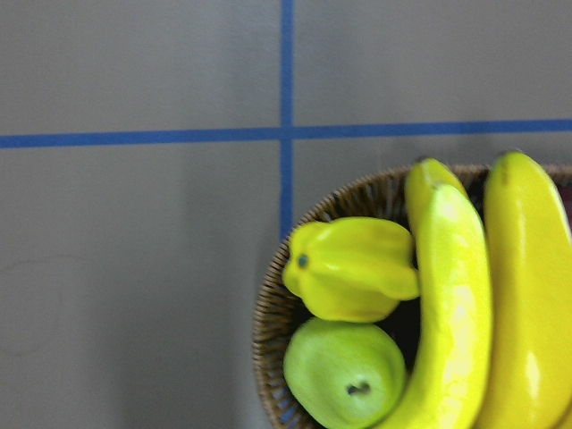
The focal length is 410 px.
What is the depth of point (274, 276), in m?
0.28
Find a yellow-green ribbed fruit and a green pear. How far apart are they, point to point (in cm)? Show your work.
Yellow-green ribbed fruit: at (352, 269), depth ≈ 22.9 cm
Green pear: at (345, 376), depth ≈ 22.9 cm
Gap in the image plane ≈ 6.0 cm
Depth gap = 22.9 - 22.9 = 0.0 cm
Straight-line distance = √(gap in the image plane² + depth gap²) = √(6.0² + 0.0²) = 6.0 cm
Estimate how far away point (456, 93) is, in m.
0.33
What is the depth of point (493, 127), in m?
0.33
